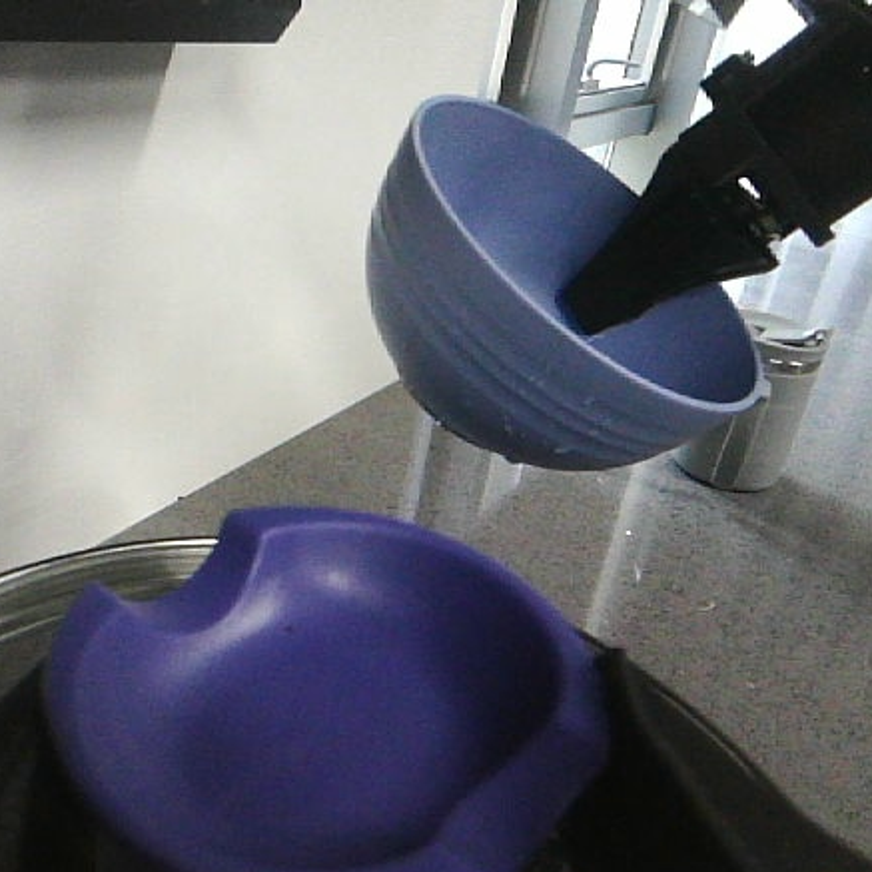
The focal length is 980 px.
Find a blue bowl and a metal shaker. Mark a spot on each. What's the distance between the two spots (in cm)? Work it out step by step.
Blue bowl: at (491, 210), depth ~ 37.7 cm
Metal shaker: at (741, 457), depth ~ 75.6 cm
Gap in the image plane ~ 26.9 cm
Depth gap = 75.6 - 37.7 = 37.9 cm
Distance = sqrt(gap in the image plane**2 + depth gap**2) = sqrt(26.9**2 + 37.9**2) = 46.5 cm
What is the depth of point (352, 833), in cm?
9.2
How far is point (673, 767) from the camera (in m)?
0.081
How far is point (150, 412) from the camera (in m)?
0.593
